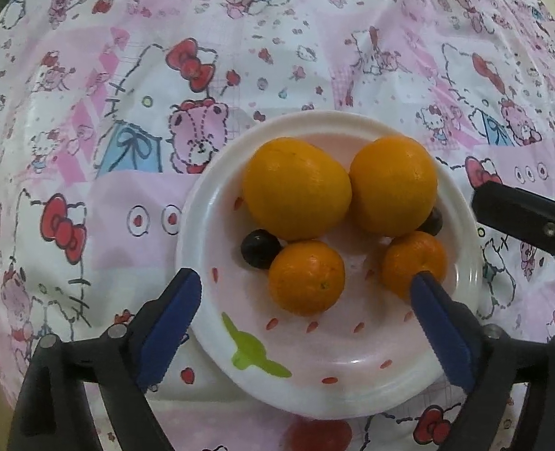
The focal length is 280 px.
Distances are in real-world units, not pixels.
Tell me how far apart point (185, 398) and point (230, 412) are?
2.9 cm

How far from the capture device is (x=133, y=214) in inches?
6.10

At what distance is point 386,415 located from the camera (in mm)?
151

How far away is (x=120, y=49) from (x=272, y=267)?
0.775 feet

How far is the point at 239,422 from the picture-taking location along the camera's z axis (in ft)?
0.468

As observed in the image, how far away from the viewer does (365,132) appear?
185mm

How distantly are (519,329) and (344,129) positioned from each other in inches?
8.88

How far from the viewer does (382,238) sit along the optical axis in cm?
18.3

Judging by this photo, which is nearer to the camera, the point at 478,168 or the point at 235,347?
the point at 235,347

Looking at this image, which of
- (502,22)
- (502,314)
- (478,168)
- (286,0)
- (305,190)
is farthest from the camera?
(502,22)

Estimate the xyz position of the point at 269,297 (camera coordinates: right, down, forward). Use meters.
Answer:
(-0.005, 0.044, 0.168)

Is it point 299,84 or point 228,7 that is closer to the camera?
point 299,84

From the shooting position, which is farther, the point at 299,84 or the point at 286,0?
the point at 286,0

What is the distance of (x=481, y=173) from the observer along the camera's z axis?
186 mm

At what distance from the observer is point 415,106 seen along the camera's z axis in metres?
0.204

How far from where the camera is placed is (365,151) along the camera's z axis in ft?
0.513

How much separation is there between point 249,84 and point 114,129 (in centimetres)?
10.6

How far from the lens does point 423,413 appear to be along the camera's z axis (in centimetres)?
14.9

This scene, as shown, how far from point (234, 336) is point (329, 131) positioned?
0.477 ft

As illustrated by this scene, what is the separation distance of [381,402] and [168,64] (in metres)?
0.279

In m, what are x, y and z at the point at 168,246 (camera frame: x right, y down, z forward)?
(-0.065, 0.014, 0.157)

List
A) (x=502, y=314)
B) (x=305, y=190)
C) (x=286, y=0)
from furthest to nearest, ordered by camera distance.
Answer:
(x=286, y=0), (x=502, y=314), (x=305, y=190)

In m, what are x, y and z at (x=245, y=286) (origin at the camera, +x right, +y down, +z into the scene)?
(-0.020, 0.037, 0.166)
